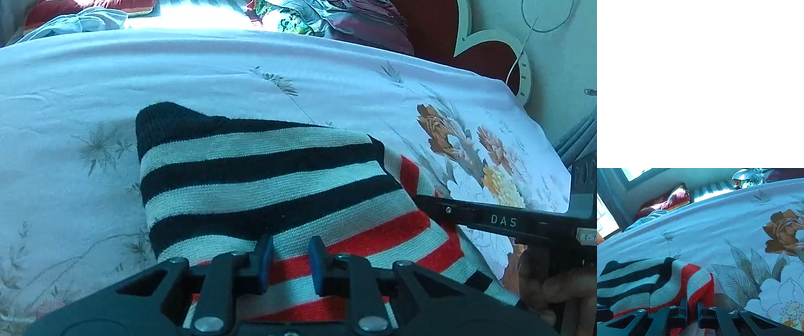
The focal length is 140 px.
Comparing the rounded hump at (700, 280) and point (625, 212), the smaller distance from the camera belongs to the rounded hump at (700, 280).
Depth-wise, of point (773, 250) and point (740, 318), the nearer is point (740, 318).
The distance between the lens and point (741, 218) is 10.3 inches.
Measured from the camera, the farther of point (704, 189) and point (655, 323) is point (704, 189).
